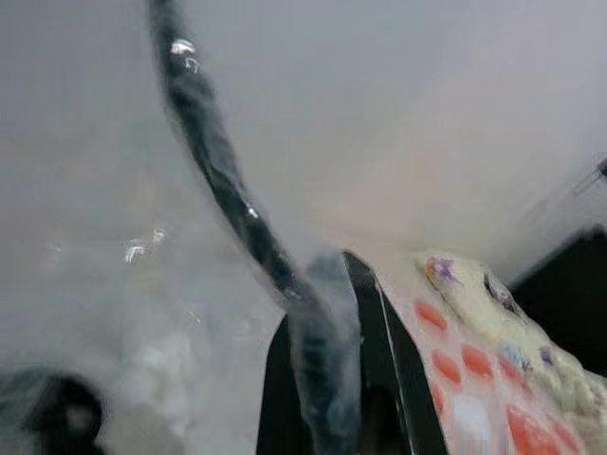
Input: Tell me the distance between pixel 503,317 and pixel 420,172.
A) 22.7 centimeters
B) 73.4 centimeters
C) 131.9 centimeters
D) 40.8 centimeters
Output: D
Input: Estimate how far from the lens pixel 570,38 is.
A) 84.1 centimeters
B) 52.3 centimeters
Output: A
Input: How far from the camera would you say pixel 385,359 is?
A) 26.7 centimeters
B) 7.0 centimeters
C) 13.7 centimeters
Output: B
